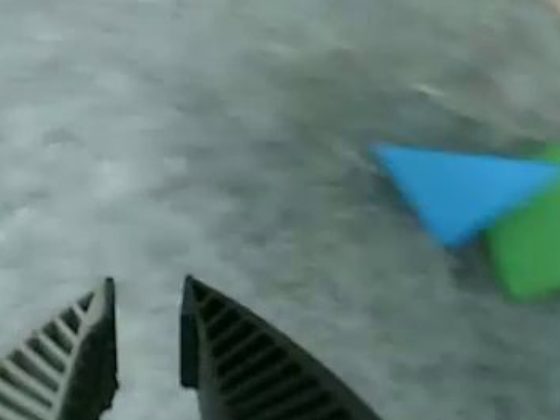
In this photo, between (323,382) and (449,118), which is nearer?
(323,382)

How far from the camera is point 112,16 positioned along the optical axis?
205 millimetres

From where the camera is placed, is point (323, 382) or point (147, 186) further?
point (147, 186)

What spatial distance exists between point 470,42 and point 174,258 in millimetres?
99

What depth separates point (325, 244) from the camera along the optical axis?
0.653ft

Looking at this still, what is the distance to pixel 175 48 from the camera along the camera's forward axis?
7.98 inches

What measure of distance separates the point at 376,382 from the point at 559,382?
44 mm

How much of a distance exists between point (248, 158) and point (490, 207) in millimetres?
63

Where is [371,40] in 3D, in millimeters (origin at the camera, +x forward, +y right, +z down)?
(201, 25, -46)

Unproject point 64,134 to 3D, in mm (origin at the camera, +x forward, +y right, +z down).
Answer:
(204, -62, -22)

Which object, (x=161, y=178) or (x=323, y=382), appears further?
(x=161, y=178)

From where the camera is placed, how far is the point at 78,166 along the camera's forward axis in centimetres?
20.3

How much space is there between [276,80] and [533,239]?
77mm

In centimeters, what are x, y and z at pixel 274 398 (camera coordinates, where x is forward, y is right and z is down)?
(9.8, -0.1, 2.5)

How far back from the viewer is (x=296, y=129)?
0.200m

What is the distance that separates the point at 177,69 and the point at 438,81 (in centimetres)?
7.1

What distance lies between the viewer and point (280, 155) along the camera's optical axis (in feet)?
0.656

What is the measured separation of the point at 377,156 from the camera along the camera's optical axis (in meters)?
0.200

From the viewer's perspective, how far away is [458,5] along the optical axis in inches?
7.90

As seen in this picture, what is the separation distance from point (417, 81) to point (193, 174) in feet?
0.214

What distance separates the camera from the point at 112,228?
20.2 cm
